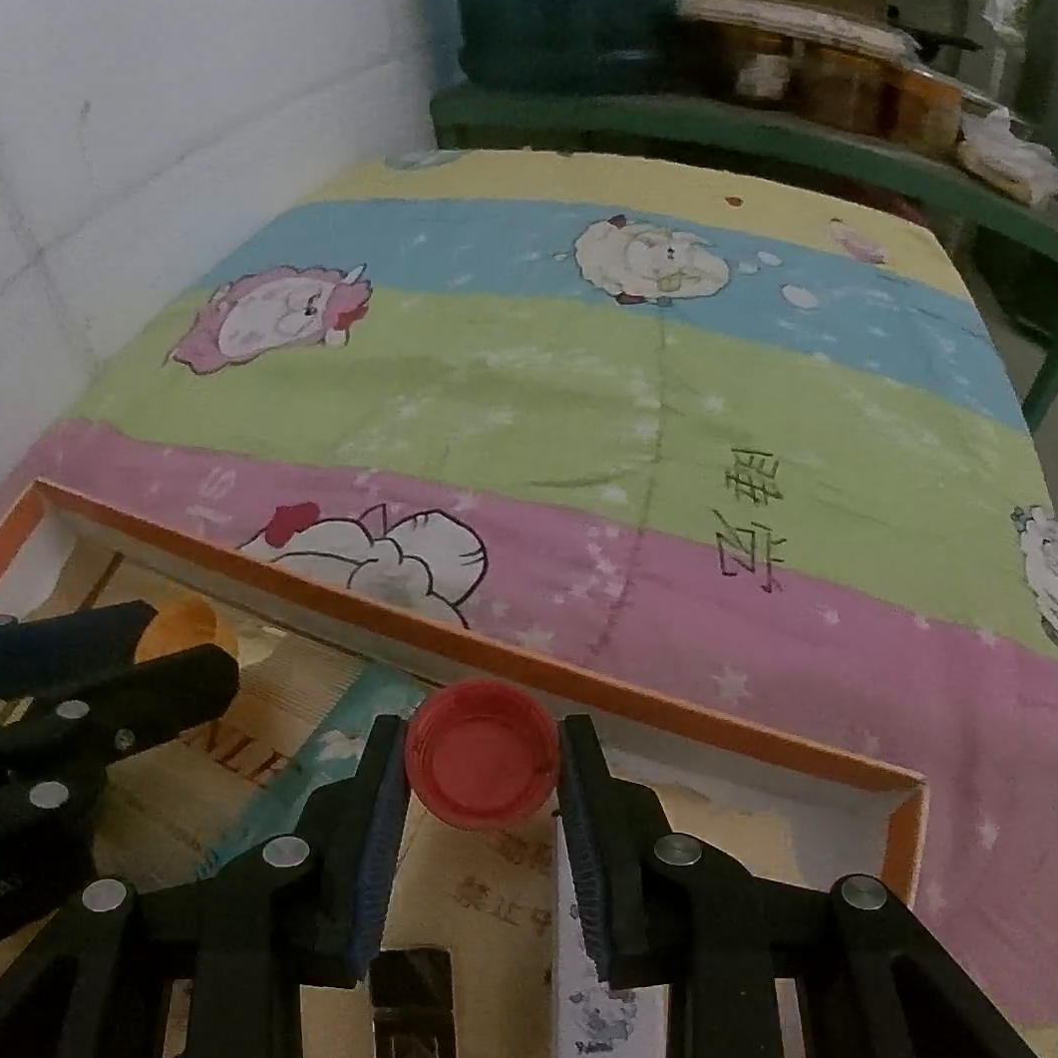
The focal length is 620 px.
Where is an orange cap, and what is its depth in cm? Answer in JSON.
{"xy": [190, 627], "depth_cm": 15.4}
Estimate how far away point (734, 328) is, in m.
0.253
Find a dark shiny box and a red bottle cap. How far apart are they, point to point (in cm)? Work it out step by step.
Dark shiny box: at (414, 1047), depth: about 9.7 cm
Red bottle cap: at (482, 763), depth: about 11.4 cm
Difference in the image plane: about 6.2 cm
Depth difference = 11.4 - 9.7 = 1.7 cm
Distance = sqrt(difference in the image plane^2 + depth difference^2) = sqrt(6.2^2 + 1.7^2) = 6.4 cm
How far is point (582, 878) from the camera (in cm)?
8.5
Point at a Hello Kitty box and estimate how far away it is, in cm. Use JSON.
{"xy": [602, 1037], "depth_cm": 10.2}
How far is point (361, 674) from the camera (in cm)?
16.1
